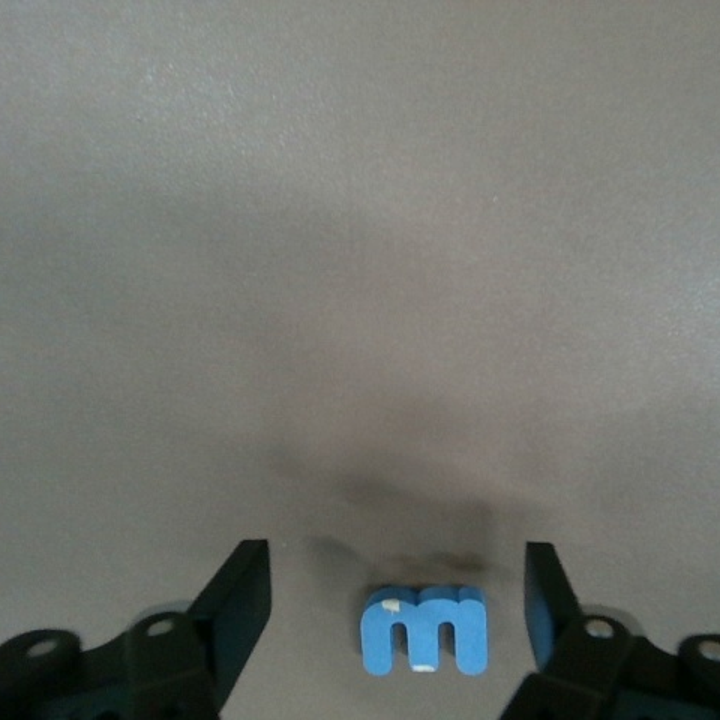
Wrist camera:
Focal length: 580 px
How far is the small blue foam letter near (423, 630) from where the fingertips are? roughly 1.4 centimeters
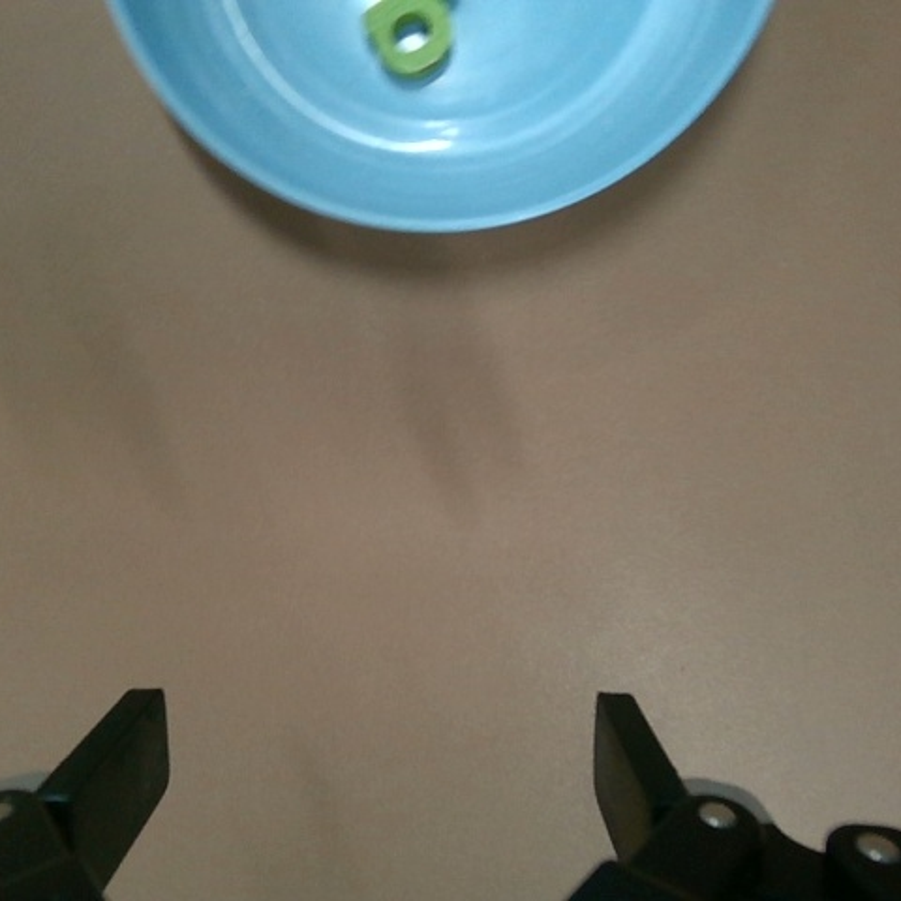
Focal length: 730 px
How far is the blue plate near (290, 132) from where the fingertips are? roughly 17.1 centimeters
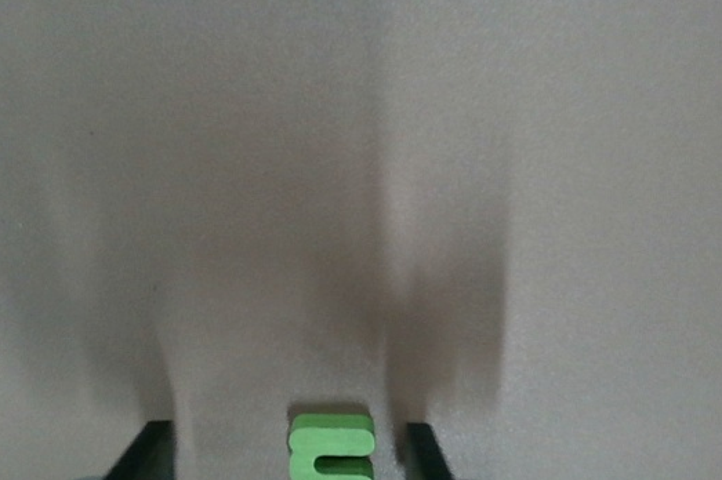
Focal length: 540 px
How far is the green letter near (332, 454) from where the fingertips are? roughly 2.0 centimeters
